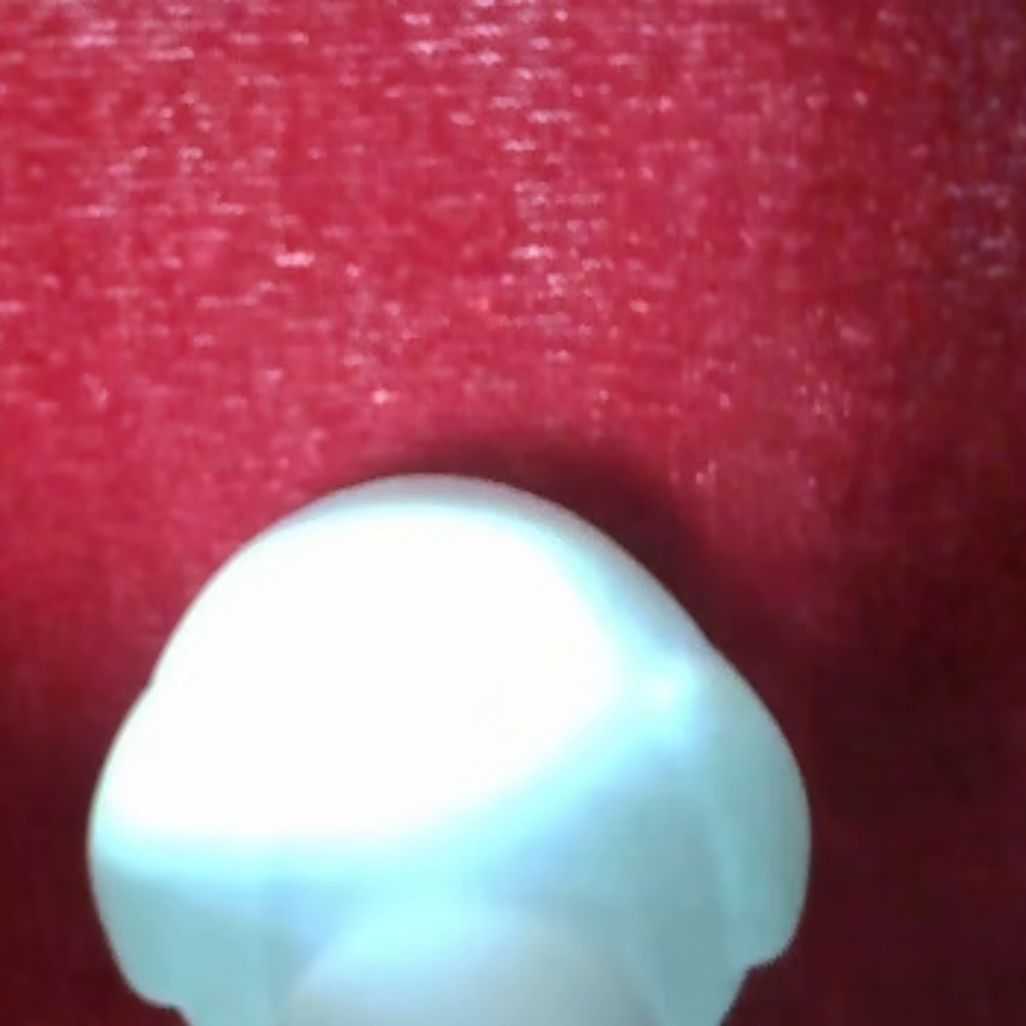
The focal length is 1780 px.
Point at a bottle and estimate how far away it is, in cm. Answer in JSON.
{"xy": [448, 836], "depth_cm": 10.5}
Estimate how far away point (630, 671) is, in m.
0.108
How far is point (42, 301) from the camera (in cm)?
12.3
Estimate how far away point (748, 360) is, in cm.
12.3
